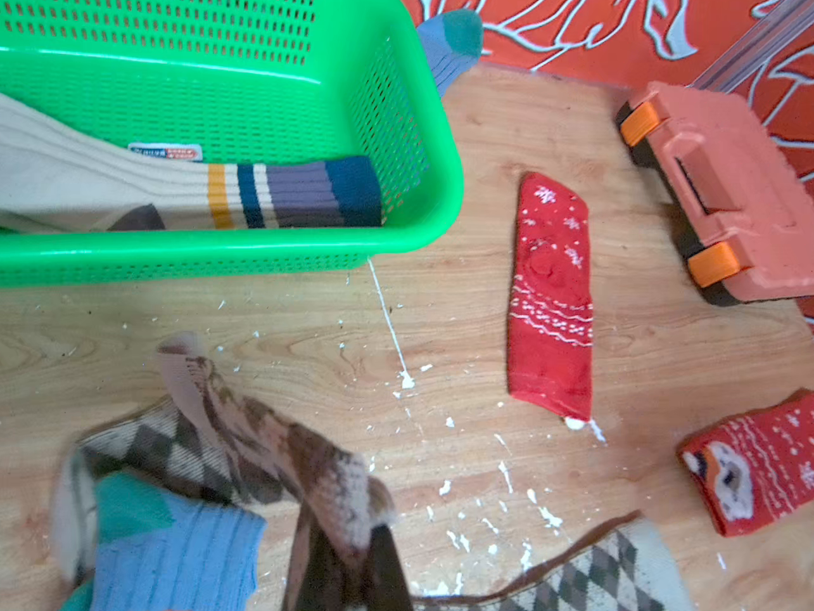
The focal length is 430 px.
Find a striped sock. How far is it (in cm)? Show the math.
Pixel: (173, 587)
Edge pixels: (92, 585), (246, 601)
Apparent span = √((246 - 92)² + (601 - 585)²) = 155 px
Actual span ≈ 7.6 cm
Distance from the camera = focal length × actual span / apparent span = 430 × 7.6 / 155 = 21.1 cm
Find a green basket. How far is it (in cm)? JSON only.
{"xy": [249, 49], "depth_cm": 38.0}
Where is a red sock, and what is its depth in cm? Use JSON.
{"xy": [549, 300], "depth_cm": 39.3}
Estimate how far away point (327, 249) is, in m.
0.239
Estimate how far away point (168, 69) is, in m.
0.369
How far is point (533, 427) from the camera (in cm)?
34.1
